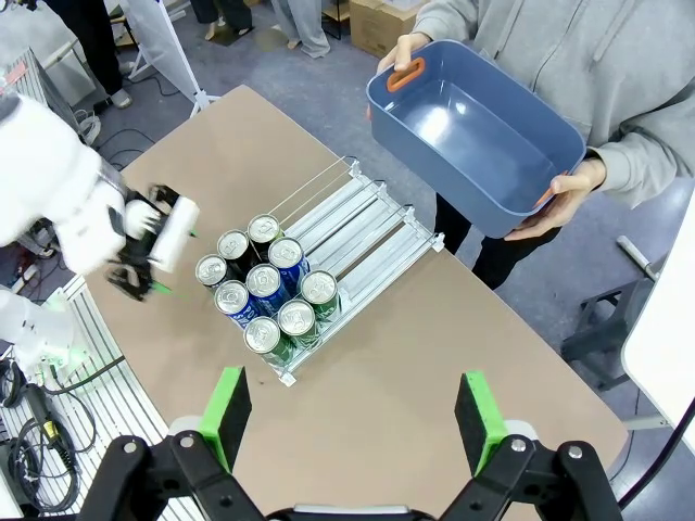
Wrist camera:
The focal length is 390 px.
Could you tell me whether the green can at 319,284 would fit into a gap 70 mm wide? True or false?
True.
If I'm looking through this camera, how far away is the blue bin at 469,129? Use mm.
Around 575 mm.
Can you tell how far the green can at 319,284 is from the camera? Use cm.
Around 55.0 cm.
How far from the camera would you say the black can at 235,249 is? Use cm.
Around 59.5 cm.
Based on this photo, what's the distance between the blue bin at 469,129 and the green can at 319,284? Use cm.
Around 33.9 cm.
